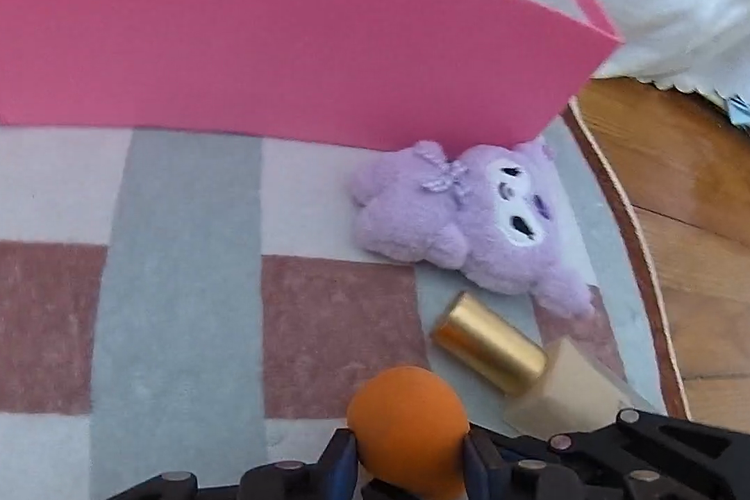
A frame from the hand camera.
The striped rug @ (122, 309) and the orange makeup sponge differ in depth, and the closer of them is the orange makeup sponge.
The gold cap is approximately 0.023 m in width.
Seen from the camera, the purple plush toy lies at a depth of 0.213 m.
